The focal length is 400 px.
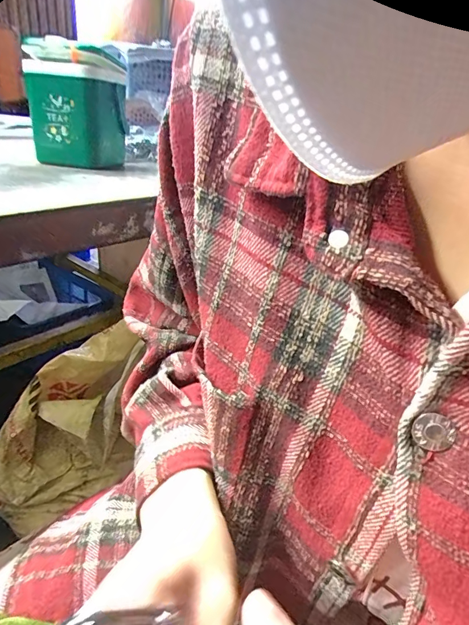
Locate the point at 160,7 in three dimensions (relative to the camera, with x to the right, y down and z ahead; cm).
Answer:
(-18.9, -77.8, 103.2)

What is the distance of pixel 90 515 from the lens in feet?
1.216

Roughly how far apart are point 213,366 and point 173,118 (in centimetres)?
16.4

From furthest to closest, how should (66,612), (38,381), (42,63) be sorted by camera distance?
(38,381) > (42,63) > (66,612)

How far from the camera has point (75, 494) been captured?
3.127 ft

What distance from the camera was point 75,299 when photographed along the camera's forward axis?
5.250 feet

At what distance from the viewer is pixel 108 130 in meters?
0.616

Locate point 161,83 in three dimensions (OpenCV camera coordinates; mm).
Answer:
(-144, -452, 798)

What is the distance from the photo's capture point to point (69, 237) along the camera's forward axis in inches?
17.09

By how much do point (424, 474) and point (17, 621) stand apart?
33.2cm

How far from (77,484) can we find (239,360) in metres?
0.898

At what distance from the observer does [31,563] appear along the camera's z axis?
0.345 m

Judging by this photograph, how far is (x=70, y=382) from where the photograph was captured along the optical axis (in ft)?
3.296

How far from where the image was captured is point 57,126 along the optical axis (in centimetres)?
57.4

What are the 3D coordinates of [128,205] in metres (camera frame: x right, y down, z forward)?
(-0.125, -0.127, 0.481)

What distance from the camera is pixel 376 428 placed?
0.189 meters

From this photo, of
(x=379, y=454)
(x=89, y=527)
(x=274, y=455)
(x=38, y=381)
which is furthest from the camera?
(x=38, y=381)

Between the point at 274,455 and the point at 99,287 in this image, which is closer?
the point at 274,455

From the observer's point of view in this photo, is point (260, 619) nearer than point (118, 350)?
Yes

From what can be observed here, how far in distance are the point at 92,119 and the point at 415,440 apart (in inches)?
23.60

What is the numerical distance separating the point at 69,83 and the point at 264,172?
49.8 centimetres

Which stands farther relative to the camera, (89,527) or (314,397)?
(89,527)

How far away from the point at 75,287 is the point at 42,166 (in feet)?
3.402
